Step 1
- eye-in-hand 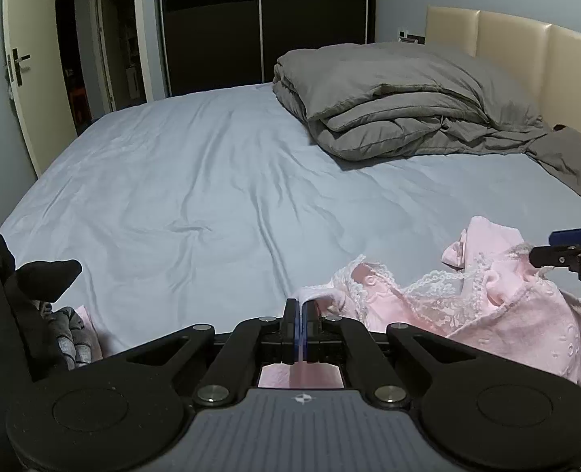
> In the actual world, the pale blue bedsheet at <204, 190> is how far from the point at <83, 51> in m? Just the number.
3.517
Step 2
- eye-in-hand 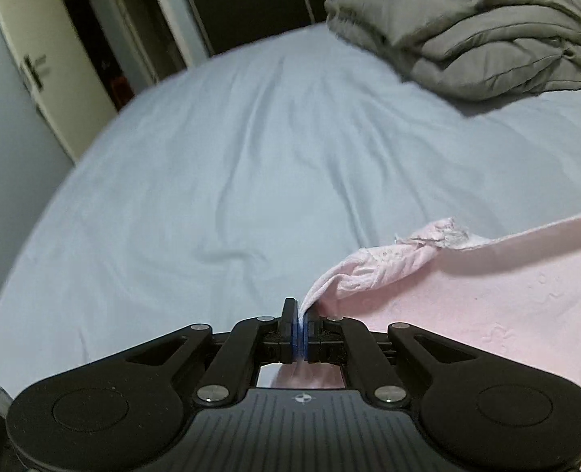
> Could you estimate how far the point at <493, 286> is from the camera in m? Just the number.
0.164
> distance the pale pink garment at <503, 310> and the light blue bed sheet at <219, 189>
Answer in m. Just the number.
0.324
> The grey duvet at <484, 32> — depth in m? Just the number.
0.323
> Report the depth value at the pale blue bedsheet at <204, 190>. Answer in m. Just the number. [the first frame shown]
0.568
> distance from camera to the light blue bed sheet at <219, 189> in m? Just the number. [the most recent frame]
0.364
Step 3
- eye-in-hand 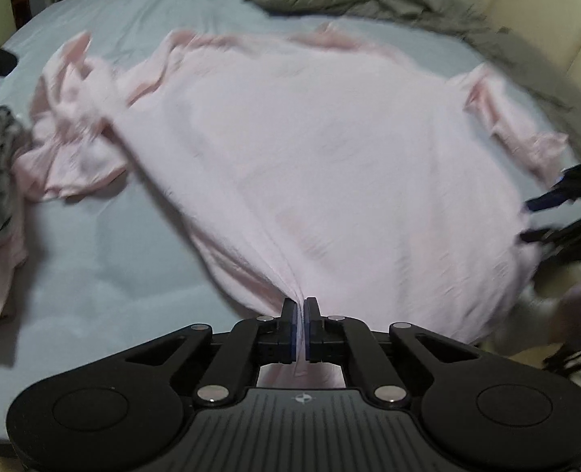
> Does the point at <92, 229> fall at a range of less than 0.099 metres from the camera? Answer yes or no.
No.
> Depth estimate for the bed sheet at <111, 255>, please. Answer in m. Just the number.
0.218
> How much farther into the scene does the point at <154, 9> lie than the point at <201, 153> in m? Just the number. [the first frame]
0.914
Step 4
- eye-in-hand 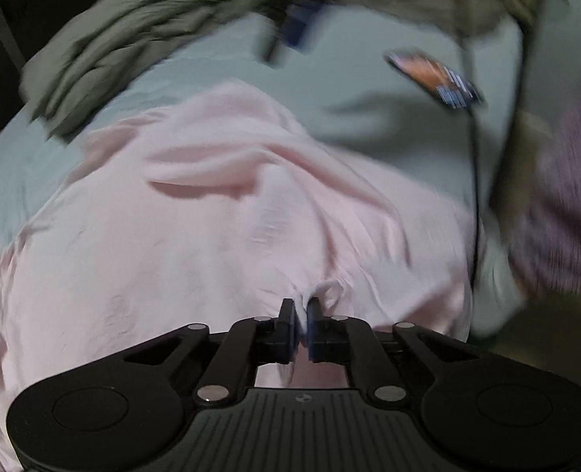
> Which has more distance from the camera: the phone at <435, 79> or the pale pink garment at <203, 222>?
phone
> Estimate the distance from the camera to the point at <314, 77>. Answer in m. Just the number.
0.406
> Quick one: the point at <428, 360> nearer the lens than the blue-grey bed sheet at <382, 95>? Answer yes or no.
Yes.
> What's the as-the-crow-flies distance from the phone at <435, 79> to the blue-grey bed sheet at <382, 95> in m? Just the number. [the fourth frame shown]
0.102
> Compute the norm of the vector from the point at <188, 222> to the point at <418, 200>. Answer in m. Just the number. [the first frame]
0.418
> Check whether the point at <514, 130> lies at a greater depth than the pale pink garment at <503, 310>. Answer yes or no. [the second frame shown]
Yes.
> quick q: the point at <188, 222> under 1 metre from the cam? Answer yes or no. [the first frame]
Yes.
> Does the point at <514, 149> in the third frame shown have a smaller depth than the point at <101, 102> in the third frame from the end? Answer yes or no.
Yes.
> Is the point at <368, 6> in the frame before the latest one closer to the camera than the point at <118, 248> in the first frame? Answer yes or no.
No.
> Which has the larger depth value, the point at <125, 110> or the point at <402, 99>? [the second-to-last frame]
point at <402, 99>
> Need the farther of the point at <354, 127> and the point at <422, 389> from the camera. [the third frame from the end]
point at <354, 127>
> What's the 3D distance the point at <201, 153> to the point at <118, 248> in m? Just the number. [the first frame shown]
0.366
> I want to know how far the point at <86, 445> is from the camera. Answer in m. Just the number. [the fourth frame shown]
0.036
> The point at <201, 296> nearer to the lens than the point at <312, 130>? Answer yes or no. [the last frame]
Yes.
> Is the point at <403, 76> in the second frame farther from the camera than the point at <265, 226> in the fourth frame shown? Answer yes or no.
Yes.
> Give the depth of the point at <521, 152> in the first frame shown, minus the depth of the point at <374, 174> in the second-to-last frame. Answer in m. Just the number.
0.492
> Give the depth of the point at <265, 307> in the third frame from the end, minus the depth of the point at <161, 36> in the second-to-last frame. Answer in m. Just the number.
-0.203
